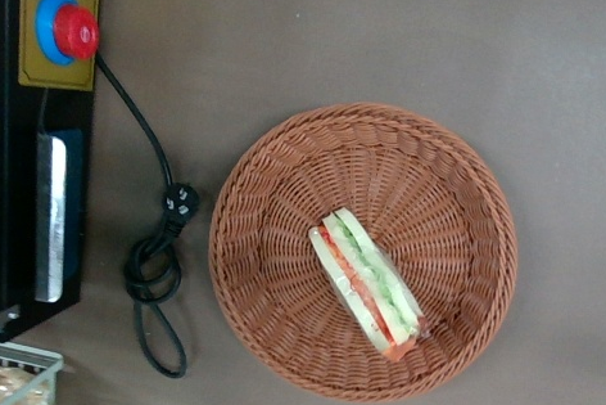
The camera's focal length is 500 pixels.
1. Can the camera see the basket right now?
yes
